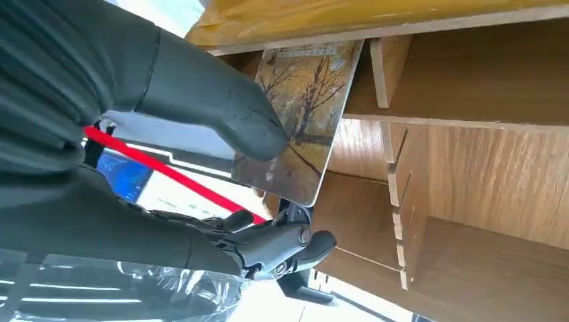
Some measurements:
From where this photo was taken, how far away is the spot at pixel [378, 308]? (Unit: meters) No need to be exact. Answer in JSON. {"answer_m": 3.3}
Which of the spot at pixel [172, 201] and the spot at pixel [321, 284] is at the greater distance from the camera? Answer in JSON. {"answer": "spot at pixel [172, 201]"}
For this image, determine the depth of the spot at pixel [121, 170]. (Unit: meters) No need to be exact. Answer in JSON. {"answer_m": 6.4}
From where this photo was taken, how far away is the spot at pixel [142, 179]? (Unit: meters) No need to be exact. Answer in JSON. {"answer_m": 5.7}
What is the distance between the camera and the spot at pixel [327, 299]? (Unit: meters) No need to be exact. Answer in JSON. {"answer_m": 1.3}
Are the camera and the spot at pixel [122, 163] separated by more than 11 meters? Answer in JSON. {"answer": false}
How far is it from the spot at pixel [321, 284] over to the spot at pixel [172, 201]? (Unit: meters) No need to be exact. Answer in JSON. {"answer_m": 4.0}
